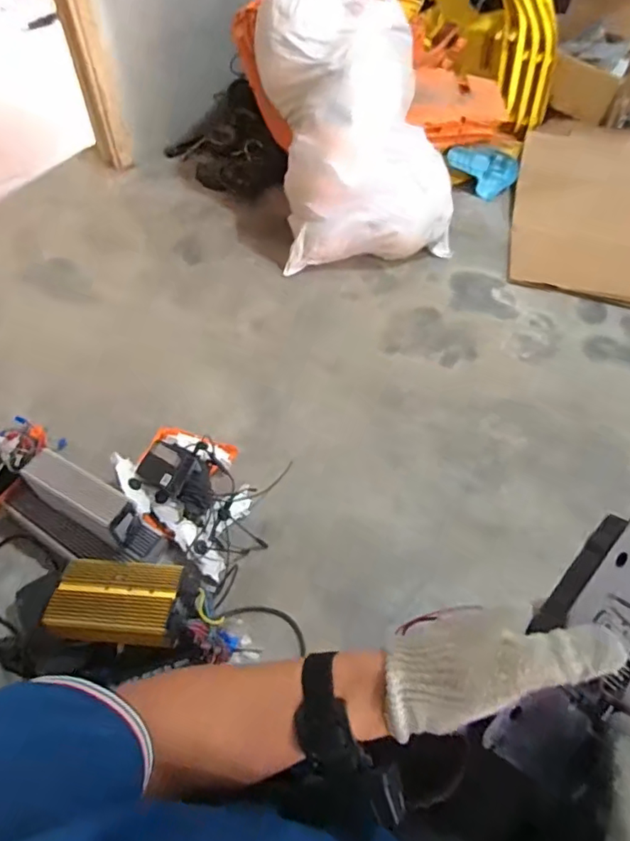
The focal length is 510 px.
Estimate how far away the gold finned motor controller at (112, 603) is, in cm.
88.5
